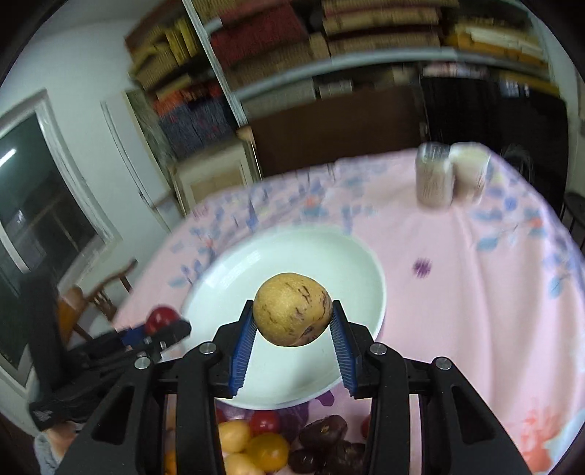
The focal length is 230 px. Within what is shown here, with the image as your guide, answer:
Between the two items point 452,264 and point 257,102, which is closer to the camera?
point 452,264

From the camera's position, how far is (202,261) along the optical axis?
42.8cm

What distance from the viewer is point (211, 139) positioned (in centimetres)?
122.6

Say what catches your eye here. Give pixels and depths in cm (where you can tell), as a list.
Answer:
- wooden chair (99, 296)
- tan speckled round fruit (293, 314): 9.7 cm

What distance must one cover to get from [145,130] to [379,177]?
1.499 metres

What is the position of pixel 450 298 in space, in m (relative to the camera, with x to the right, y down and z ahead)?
(0.176, 0.055, 0.205)

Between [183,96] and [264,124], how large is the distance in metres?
0.676

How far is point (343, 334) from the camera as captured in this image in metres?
0.087

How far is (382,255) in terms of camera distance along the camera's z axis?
0.947 feet

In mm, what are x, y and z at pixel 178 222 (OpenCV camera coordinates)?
(-822, -194, 1456)

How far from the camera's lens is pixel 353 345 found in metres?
0.078

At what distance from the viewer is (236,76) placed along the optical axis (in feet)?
2.838

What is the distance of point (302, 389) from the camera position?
0.591ft

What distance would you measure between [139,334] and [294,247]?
24.1 centimetres

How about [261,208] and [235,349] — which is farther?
[261,208]

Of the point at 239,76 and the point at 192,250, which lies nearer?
the point at 192,250

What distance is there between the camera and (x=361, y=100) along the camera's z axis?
2.701ft

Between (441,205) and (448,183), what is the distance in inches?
1.59
